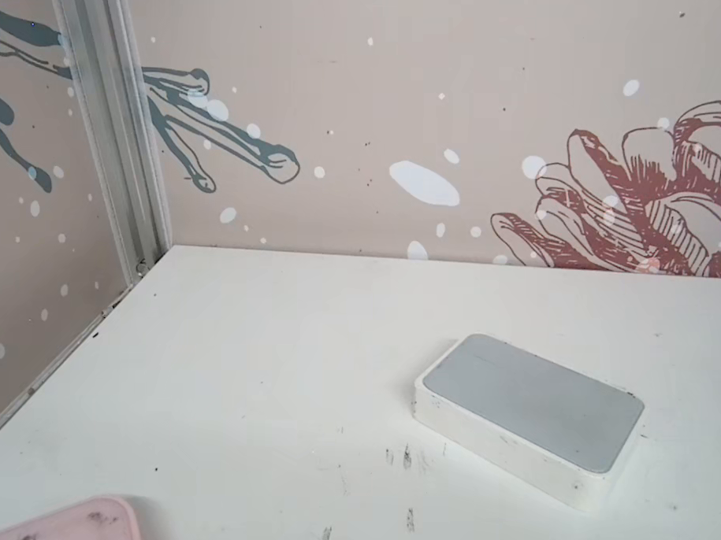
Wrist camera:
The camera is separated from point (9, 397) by 37.4 cm.
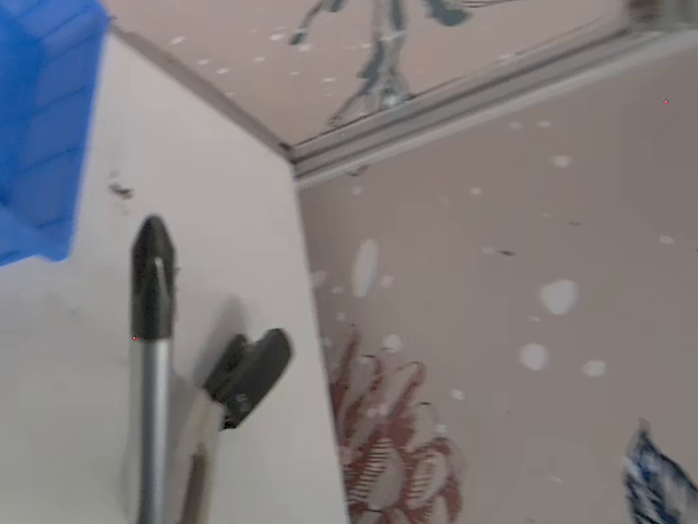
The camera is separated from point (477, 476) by 76.7 cm.
